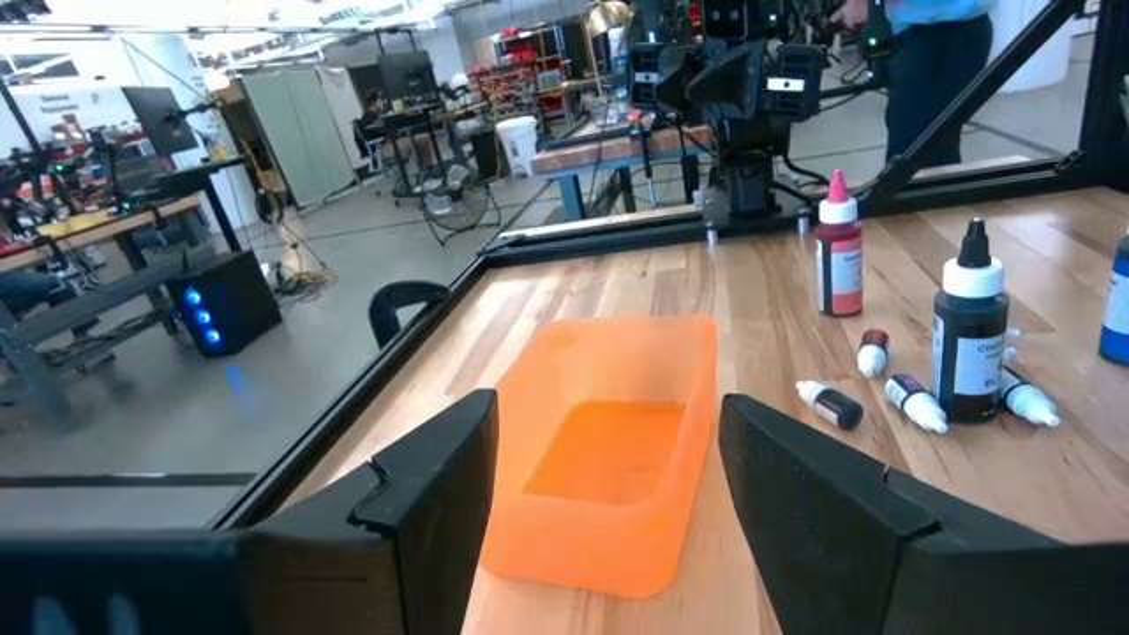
The distance between the lens and the red bottle at 838,247 is 18.0 inches.
The actual length of the red bottle at 838,247 is close to 4.7 inches.
A straight line from the red bottle at 838,247 to the black bottle at 969,336 would be 6.4 inches long.
